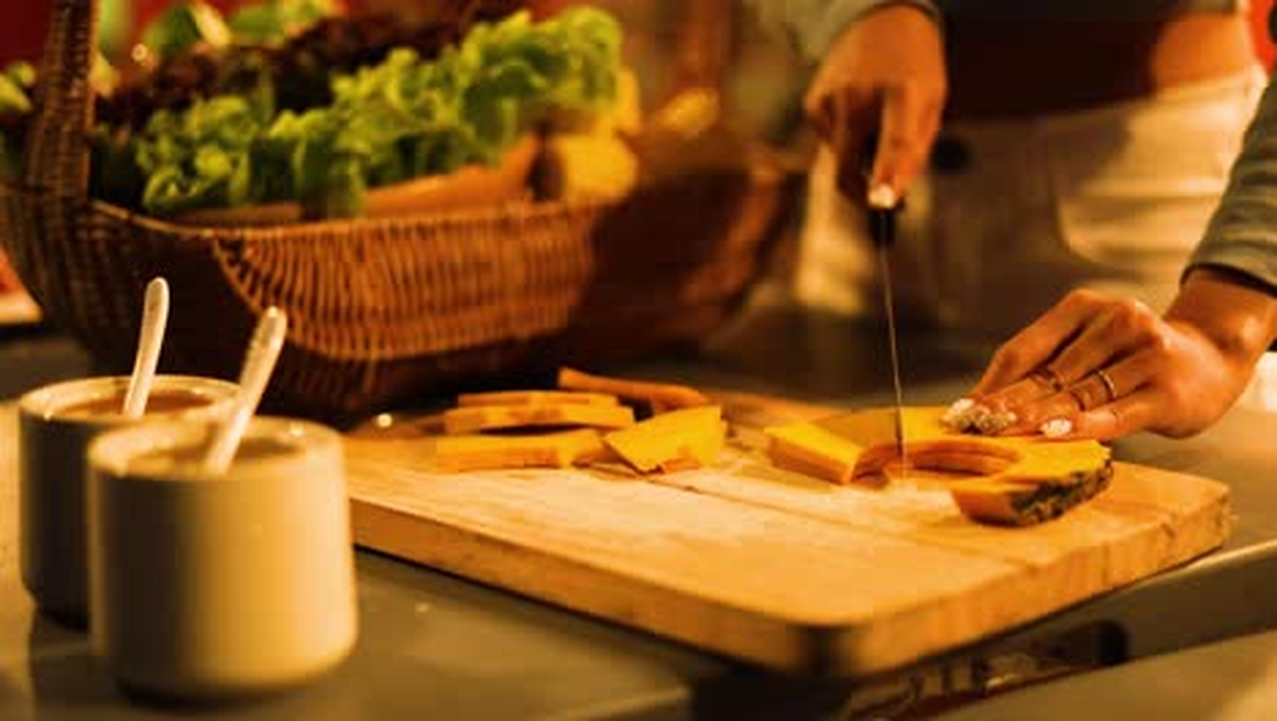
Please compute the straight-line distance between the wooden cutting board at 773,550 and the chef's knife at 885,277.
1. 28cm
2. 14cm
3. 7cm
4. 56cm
1.
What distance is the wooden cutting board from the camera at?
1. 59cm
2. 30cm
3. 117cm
3.
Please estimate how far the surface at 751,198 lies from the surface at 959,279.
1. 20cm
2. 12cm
1.
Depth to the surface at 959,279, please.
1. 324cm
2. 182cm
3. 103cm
2.
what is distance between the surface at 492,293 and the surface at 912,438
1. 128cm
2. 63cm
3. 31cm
3.
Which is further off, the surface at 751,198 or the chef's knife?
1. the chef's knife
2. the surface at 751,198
2.
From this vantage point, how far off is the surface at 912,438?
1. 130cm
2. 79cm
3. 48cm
1.
